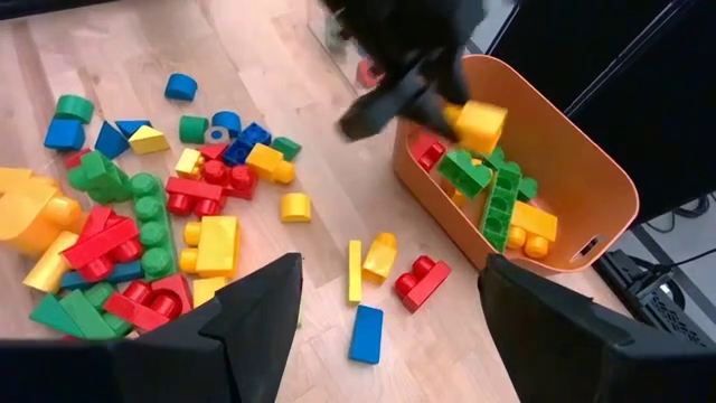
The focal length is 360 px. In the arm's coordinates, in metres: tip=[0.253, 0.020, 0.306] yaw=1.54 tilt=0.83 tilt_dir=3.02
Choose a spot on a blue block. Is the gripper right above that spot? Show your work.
Blue block: pixel (364, 353)
Going straight down, the gripper lands at: (339, 352)
Offset right in the image ≈ 0.024 m
Offset up in the image ≈ -0.002 m
Image right, in the arm's axes = (cos(yaw), sin(yaw)) = (cos(1.54), sin(1.54)) = (0.031, 1.000)
Image up, in the arm's axes = (-sin(yaw), cos(yaw)) = (-1.000, 0.031)
Move = offset right × image right + offset up × image up = 0.024 × (0.031, 1.000) + (-0.002) × (-1.000, 0.031) = (0.003, 0.024) m
Goal = tip + move = (0.253, 0.020) + (0.003, 0.024) = (0.256, 0.044) m
Distance to move = √(0.003² + 0.024²) = 0.024 m
Lined up (within 0.02 m)? 0.024 ≥ 0.02, so no
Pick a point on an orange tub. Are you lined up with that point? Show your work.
Orange tub: pixel (587, 191)
Going straight down, the gripper lands at: (339, 352)
Offset right in the image ≈ 0.295 m
Offset up in the image ≈ 0.177 m
Image right, in the arm's axes = (cos(yaw), sin(yaw)) = (cos(1.54), sin(1.54)) = (0.031, 1.000)
Image up, in the arm's axes = (-sin(yaw), cos(yaw)) = (-1.000, 0.031)
Move = offset right × image right + offset up × image up = 0.295 × (0.031, 1.000) + 0.177 × (-1.000, 0.031) = (-0.168, 0.300) m
Goal = tip + move = (0.253, 0.020) + (-0.168, 0.300) = (0.085, 0.320) m
Distance to move = √((-0.168)² + 0.300²) = 0.344 m
Lined up (within 0.02 m)? 0.344 ≥ 0.02, so no
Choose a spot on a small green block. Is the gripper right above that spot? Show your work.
Small green block: pixel (284, 144)
Going straight down, the gripper lands at: (339, 352)
Offset right in the image ≈ -0.081 m
Offset up in the image ≈ 0.253 m
Image right, in the arm's axes = (cos(yaw), sin(yaw)) = (cos(1.54), sin(1.54)) = (0.031, 1.000)
Image up, in the arm's axes = (-sin(yaw), cos(yaw)) = (-1.000, 0.031)
Move = offset right × image right + offset up × image up = -0.081 × (0.031, 1.000) + 0.253 × (-1.000, 0.031) = (-0.256, -0.073) m
Goal = tip + move = (0.253, 0.020) + (-0.256, -0.073) = (-0.003, -0.053) m
Distance to move = √((-0.256)² + (-0.073)²) = 0.266 m
Lined up (within 0.02 m)? 0.266 ≥ 0.02, so no
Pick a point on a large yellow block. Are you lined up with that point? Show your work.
Large yellow block: pixel (382, 255)
Going straight down, the gripper lands at: (339, 352)
Offset right in the image ≈ 0.045 m
Offset up in the image ≈ 0.103 m
Image right, in the arm's axes = (cos(yaw), sin(yaw)) = (cos(1.54), sin(1.54)) = (0.031, 1.000)
Image up, in the arm's axes = (-sin(yaw), cos(yaw)) = (-1.000, 0.031)
Move = offset right × image right + offset up × image up = 0.045 × (0.031, 1.000) + 0.103 × (-1.000, 0.031) = (-0.102, 0.048) m
Goal = tip + move = (0.253, 0.020) + (-0.102, 0.048) = (0.151, 0.068) m
Distance to move = √((-0.102)² + 0.048²) = 0.113 m
Lined up (within 0.02 m)? 0.113 ≥ 0.02, so no
